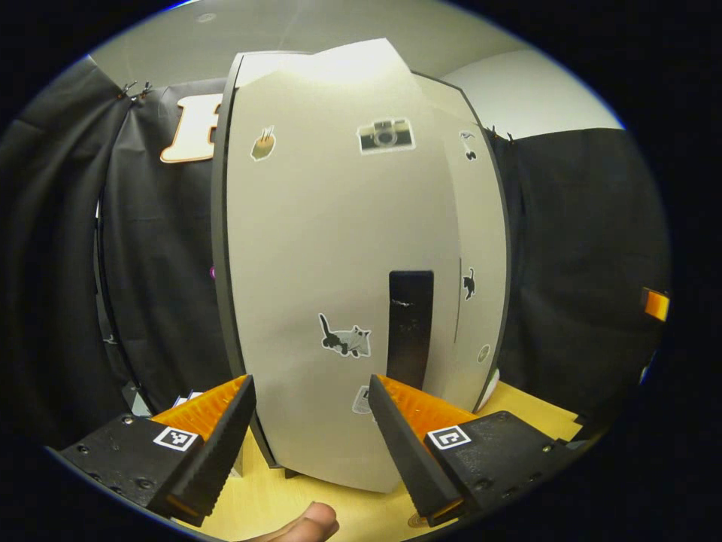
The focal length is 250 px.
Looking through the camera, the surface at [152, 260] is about 45.7 cm away.
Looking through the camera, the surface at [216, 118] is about 47.4 cm away.
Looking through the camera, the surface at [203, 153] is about 47.2 cm away.
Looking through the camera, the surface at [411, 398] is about 11.5 cm away.
